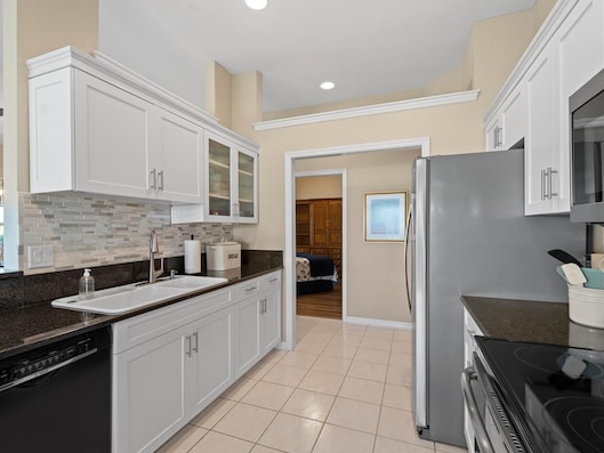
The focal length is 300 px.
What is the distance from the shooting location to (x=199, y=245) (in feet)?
9.00

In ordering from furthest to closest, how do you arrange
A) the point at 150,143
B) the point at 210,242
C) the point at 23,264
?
1. the point at 210,242
2. the point at 150,143
3. the point at 23,264

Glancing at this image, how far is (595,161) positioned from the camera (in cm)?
97

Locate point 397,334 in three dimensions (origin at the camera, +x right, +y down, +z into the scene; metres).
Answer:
(1.16, 1.31, 3.72)

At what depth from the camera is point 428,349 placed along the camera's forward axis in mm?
1885

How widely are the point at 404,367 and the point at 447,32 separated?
3.06 meters

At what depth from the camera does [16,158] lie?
5.07ft

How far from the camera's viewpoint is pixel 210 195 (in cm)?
266

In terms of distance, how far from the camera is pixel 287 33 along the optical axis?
265cm

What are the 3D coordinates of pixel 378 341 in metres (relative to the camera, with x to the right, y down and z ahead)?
(0.87, 1.32, 3.50)

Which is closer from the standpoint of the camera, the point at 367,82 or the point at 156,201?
the point at 156,201

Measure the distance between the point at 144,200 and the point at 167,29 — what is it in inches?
61.7

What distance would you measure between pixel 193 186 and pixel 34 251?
3.58 ft

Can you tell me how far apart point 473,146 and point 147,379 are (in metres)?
2.99

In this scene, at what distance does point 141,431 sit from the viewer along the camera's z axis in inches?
61.4

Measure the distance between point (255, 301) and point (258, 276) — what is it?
224 mm

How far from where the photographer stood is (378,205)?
408cm

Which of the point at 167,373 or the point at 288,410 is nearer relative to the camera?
the point at 167,373

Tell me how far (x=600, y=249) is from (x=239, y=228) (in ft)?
9.70

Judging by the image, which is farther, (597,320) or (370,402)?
(370,402)

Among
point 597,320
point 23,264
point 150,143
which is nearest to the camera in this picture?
point 597,320

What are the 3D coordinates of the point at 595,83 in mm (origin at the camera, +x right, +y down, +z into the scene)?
(897, -438, 943)

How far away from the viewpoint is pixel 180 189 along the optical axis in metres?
2.29
